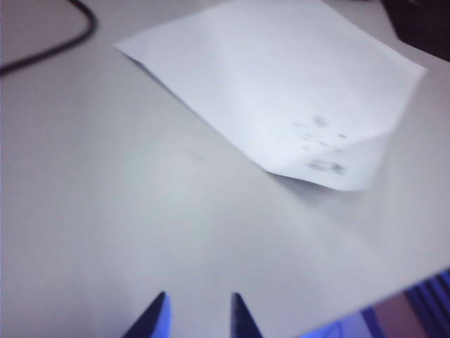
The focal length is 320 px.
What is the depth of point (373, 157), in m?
0.27
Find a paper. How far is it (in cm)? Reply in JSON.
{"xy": [281, 92], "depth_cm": 27.4}
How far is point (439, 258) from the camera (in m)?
0.23
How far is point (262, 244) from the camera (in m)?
0.19
